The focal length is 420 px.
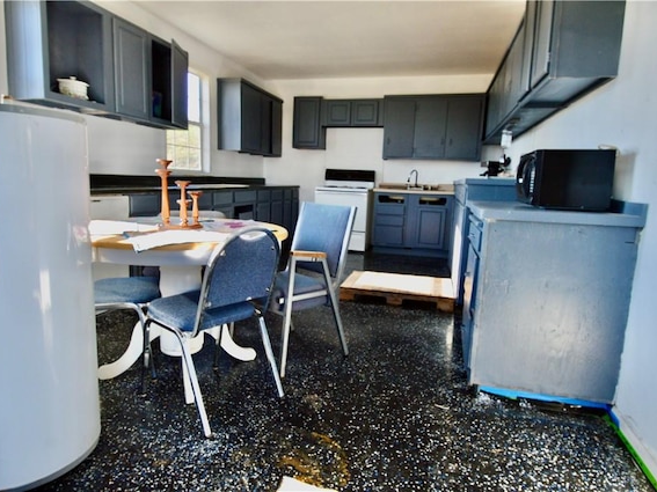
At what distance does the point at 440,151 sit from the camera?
600 cm

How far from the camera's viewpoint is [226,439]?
1612mm

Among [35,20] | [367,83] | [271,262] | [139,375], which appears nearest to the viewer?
[271,262]

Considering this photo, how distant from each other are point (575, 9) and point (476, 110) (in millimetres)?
3875

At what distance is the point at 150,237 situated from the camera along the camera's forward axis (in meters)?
1.71

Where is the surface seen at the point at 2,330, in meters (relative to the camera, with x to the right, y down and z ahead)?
(-0.94, 0.24, 1.19)

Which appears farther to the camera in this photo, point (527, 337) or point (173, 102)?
point (173, 102)

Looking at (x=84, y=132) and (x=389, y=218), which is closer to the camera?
(x=84, y=132)

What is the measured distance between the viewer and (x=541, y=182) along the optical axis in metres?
2.01

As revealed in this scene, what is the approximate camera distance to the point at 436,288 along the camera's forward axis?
3564mm

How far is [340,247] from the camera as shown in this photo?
2408 mm

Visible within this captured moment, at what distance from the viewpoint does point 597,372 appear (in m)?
1.88

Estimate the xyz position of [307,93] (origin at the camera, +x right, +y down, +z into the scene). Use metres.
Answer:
(-0.33, -2.37, 6.54)

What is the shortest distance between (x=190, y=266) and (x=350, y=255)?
3.63m

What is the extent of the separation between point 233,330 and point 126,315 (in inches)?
32.7

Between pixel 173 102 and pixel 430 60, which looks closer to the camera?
pixel 173 102

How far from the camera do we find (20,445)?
1.26 metres

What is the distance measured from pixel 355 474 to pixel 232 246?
0.91 metres

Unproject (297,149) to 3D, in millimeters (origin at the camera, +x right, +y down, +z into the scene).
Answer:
(-500, -1528, 6685)

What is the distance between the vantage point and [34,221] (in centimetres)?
120

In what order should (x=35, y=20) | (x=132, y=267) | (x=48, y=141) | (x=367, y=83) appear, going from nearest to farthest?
(x=48, y=141) → (x=35, y=20) → (x=132, y=267) → (x=367, y=83)

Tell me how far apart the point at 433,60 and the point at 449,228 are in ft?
7.00

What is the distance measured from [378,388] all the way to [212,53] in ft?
14.9
